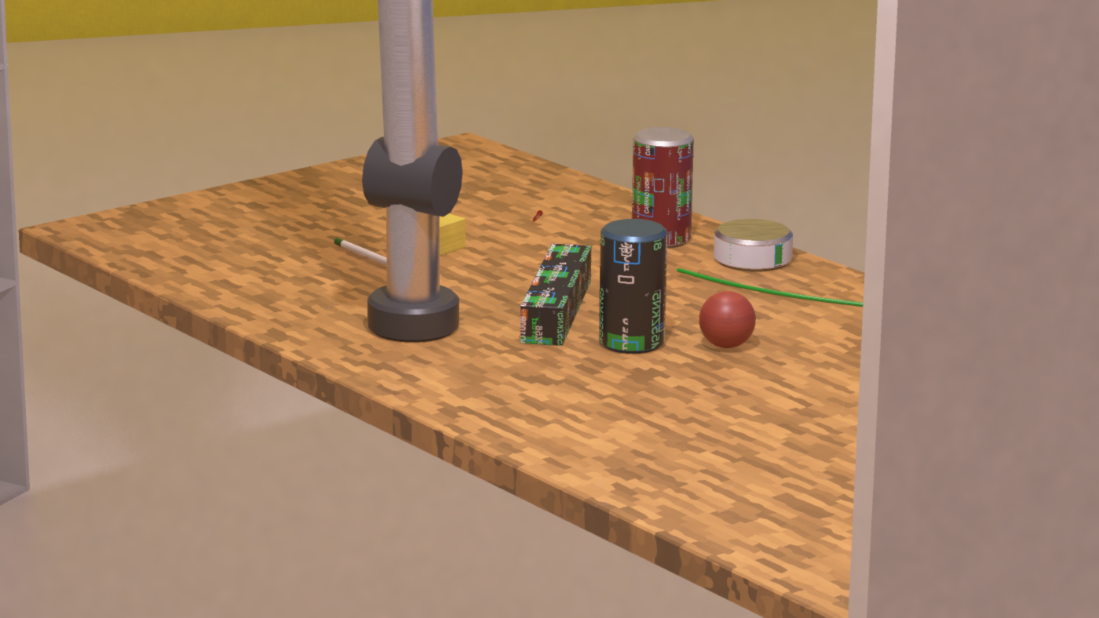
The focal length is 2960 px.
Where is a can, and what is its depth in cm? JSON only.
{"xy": [664, 180], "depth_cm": 321.6}
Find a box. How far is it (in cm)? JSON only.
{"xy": [556, 295], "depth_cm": 297.1}
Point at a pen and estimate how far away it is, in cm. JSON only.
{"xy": [360, 251], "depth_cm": 320.9}
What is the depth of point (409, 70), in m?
2.87
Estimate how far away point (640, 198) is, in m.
3.23
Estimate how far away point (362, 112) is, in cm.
602.4
